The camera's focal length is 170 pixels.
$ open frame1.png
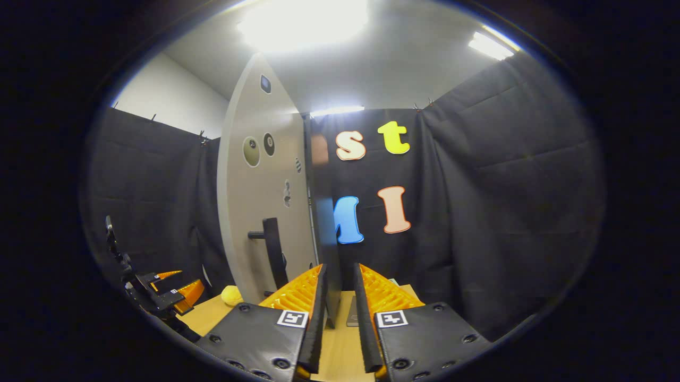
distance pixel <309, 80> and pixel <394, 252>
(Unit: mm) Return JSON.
{"value_mm": 2027}
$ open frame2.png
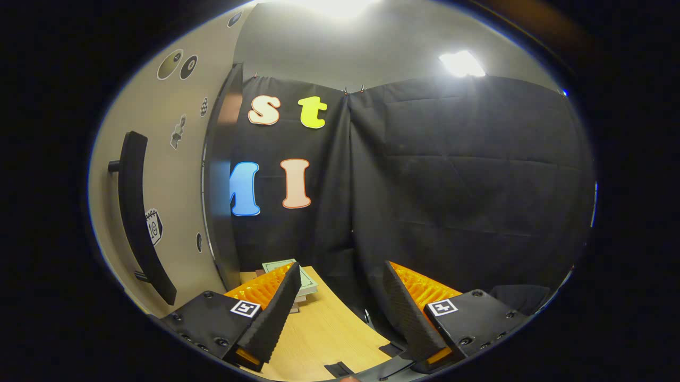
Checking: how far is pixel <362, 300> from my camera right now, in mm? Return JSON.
{"value_mm": 819}
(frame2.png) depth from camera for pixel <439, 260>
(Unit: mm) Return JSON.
{"value_mm": 593}
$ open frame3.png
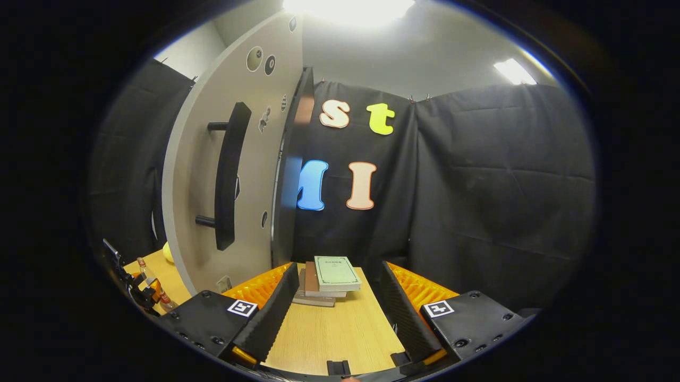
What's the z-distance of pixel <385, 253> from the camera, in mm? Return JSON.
{"value_mm": 914}
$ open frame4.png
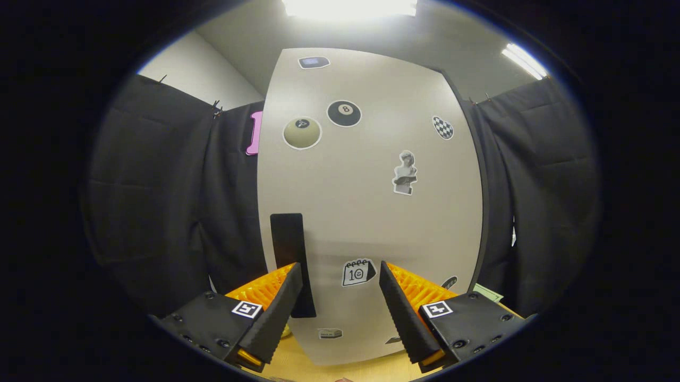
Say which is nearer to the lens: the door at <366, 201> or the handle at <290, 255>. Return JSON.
{"value": "handle"}
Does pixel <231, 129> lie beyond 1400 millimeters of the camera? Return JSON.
{"value": false}
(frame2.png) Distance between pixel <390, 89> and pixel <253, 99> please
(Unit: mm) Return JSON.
{"value_mm": 751}
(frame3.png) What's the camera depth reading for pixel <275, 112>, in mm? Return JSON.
{"value_mm": 280}
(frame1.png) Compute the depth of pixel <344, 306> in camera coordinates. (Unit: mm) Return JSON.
{"value_mm": 604}
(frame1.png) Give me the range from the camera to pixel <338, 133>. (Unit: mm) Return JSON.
{"value_mm": 962}
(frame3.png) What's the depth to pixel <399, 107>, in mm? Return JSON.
{"value_mm": 936}
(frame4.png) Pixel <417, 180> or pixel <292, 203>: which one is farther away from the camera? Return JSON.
{"value": "pixel <417, 180>"}
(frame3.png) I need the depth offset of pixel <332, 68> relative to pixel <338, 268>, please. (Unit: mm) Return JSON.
{"value_mm": 218}
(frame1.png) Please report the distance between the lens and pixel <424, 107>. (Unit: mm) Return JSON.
{"value_mm": 956}
